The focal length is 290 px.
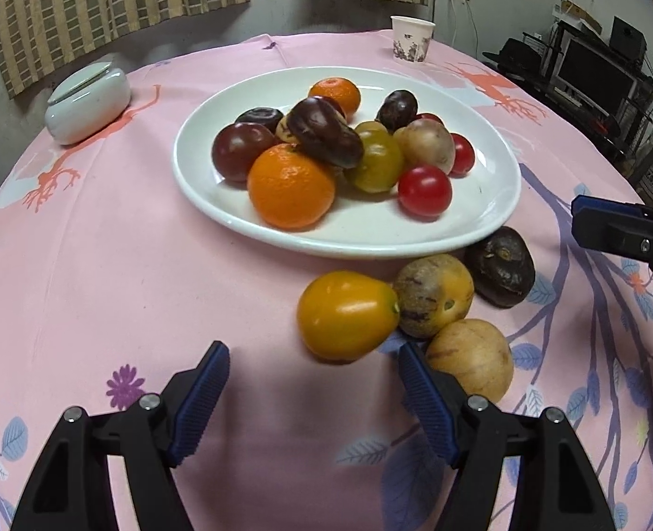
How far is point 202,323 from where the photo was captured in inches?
5.23

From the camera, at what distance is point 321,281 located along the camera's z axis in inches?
4.63

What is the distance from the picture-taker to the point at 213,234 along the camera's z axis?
6.45 inches

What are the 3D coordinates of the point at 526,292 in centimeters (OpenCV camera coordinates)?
(11.1, 1.5, 13.2)

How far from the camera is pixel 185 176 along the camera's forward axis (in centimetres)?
14.8

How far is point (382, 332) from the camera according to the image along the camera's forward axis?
0.109 meters

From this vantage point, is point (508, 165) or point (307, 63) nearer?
point (508, 165)

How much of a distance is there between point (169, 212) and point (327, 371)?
0.144 meters

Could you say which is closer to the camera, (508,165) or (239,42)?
(508,165)

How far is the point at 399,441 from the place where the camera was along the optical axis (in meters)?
0.106

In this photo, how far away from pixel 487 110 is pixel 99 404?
46.3 cm

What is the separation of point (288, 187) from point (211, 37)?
0.998 meters

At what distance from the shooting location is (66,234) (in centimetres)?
15.9

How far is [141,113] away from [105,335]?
29.0 centimetres

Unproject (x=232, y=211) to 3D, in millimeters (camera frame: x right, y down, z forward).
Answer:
(-54, -32, 159)

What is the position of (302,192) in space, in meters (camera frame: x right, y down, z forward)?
(-0.012, -0.035, 0.136)

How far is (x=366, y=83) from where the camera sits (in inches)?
10.32

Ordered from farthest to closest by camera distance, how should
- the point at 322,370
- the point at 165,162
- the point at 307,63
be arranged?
1. the point at 307,63
2. the point at 165,162
3. the point at 322,370

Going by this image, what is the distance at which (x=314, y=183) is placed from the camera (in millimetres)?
137

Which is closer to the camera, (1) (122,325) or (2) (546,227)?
(1) (122,325)

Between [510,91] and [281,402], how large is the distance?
1.709 ft

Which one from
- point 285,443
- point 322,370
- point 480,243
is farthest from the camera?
point 480,243

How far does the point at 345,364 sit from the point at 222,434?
2.52 inches
